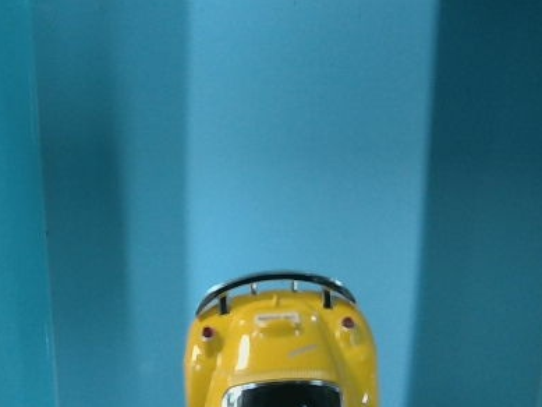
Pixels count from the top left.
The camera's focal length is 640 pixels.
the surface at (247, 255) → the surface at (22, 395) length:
10.7 cm
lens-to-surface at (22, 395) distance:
24.9 cm
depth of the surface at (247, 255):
27.4 cm
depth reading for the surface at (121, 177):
26.5 cm
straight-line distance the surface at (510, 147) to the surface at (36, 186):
19.4 cm
